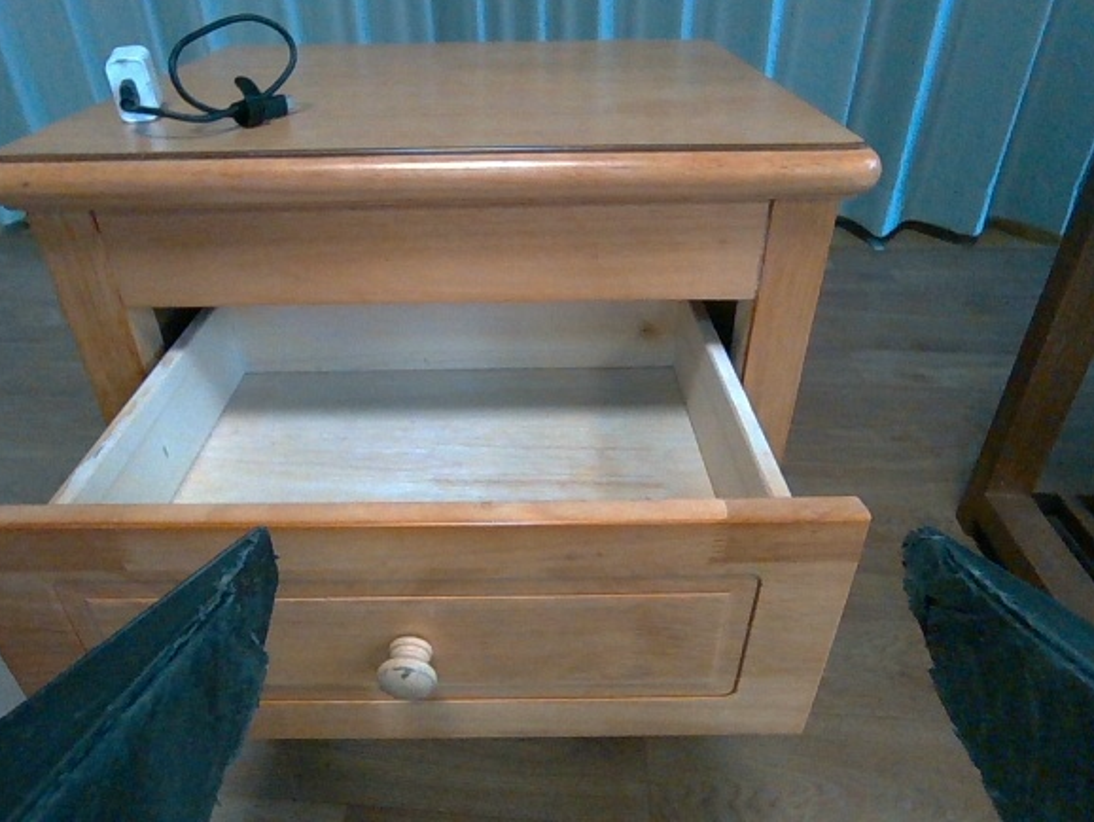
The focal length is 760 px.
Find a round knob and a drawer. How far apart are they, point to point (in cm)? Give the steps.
Round knob: pixel (407, 675), depth ≈ 30.7 cm
Drawer: pixel (635, 533), depth ≈ 29.2 cm
Difference in the image plane ≈ 10.9 cm
Depth difference = 30.7 − 29.2 = 1.5 cm
Straight-line distance = √(difference in the image plane² + depth difference²) = √(10.9² + 1.5²) = 11.0 cm
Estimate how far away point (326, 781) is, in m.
0.610
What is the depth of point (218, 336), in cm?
52.3
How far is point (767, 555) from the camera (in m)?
0.298
